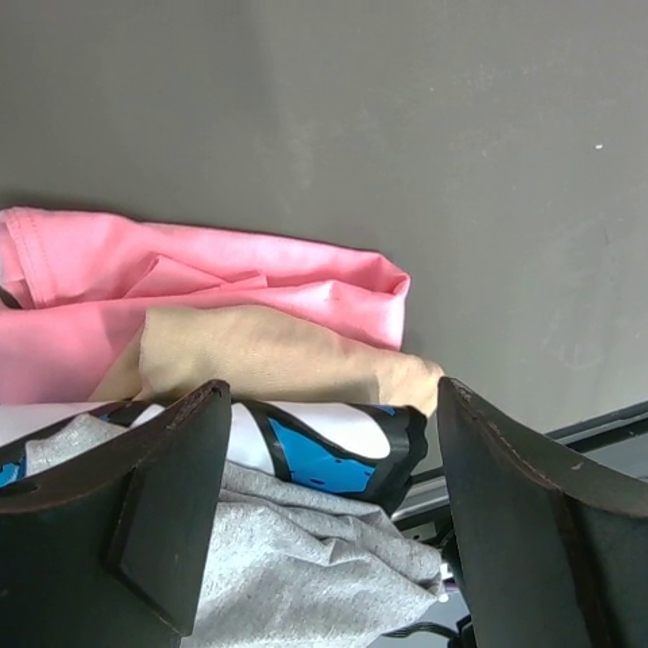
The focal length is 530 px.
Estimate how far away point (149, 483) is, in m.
0.086
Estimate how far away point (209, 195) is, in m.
0.247
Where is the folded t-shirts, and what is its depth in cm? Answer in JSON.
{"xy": [227, 311], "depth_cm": 23.3}
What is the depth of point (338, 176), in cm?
25.8
